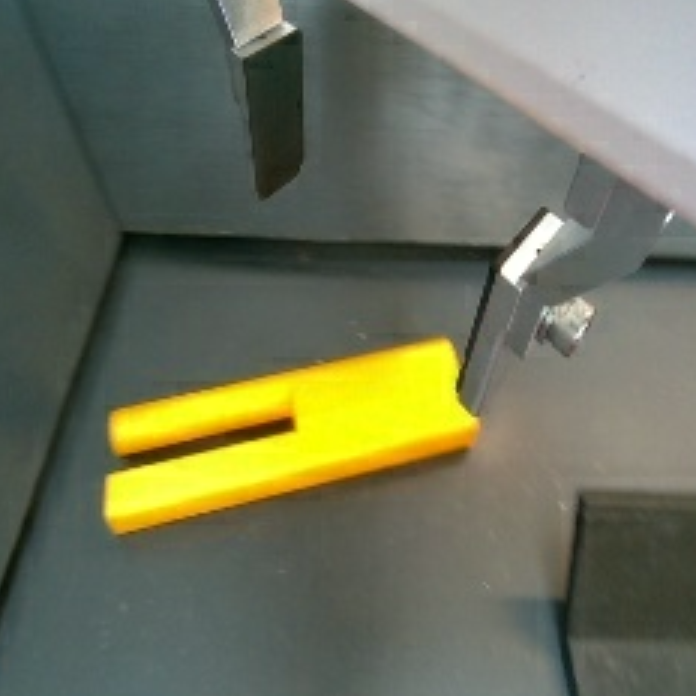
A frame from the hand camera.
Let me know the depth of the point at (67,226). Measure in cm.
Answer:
22.5 cm
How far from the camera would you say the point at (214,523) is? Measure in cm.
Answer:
18.6 cm
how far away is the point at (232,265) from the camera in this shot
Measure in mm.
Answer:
256 mm
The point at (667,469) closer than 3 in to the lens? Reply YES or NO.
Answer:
NO
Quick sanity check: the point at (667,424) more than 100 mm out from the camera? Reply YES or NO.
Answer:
YES
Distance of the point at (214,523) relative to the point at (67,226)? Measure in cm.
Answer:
13.4 cm
